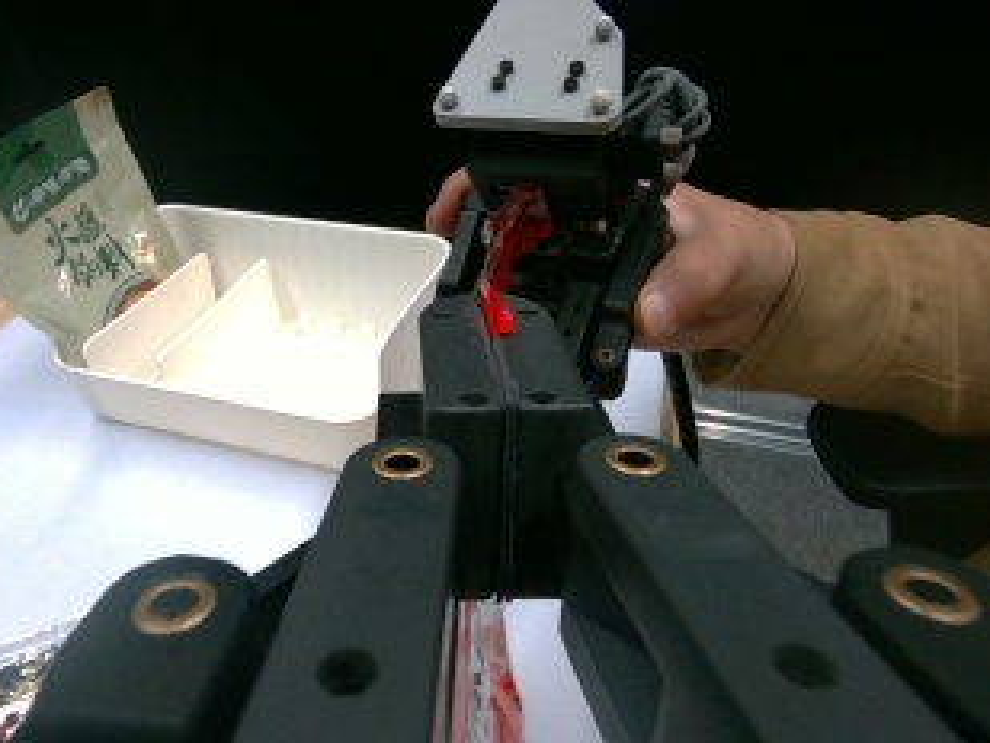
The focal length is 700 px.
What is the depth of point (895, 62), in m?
0.694
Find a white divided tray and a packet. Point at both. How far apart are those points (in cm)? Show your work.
White divided tray: at (254, 357), depth ≈ 48.8 cm
Packet: at (46, 206), depth ≈ 40.7 cm
Offset across the image ≈ 13.3 cm
Depth offset = 48.8 − 40.7 = 8.1 cm
Straight-line distance = √(offset across the image² + depth offset²) = √(13.3² + 8.1²) = 15.6 cm
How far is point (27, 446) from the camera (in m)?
0.442
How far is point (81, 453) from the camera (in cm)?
43.7
